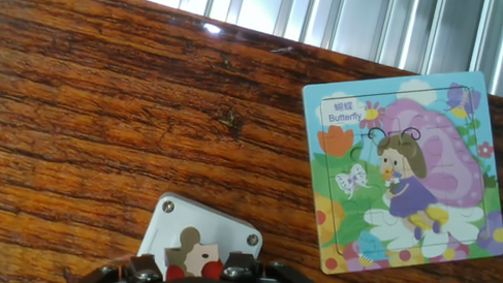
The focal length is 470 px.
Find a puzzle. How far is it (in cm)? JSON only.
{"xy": [406, 189], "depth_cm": 36.8}
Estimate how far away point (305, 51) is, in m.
0.376
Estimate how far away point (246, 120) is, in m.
0.370
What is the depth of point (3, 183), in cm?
35.6
